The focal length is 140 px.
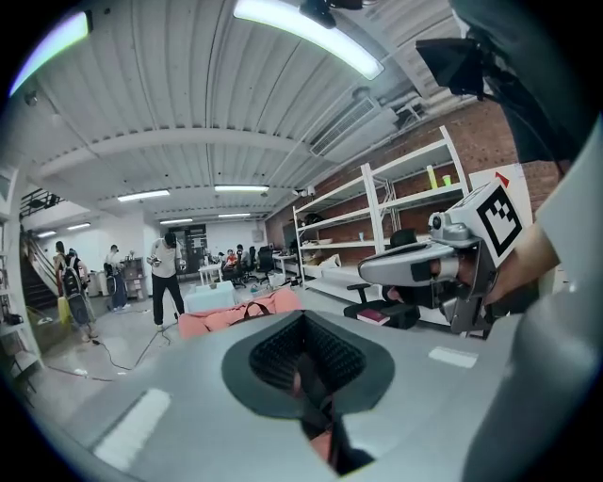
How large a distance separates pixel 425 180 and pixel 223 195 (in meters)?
4.964

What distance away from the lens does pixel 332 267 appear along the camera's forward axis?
248.1 centimetres

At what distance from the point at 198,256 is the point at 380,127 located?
709.4 centimetres

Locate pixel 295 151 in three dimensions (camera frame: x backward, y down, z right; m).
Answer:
(-2.272, -1.552, -0.107)

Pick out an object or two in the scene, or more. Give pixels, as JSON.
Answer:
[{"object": "mat", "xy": [240, 315]}]

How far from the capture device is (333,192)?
7.351 feet

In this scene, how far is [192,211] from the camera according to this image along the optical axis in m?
4.658

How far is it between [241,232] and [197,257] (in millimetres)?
2240

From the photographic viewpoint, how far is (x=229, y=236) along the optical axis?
18.808ft

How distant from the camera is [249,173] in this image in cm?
317.2

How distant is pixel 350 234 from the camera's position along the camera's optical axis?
9.120 feet

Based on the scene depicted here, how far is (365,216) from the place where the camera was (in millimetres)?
2348

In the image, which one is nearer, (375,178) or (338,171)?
(375,178)

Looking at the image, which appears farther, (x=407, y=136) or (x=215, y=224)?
(x=215, y=224)

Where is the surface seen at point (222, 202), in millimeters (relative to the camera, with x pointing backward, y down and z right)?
(-4745, -1322, -2885)

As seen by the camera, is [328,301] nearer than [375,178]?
No

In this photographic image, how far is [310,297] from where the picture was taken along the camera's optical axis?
2.848 metres

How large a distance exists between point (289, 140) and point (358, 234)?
2.124 m
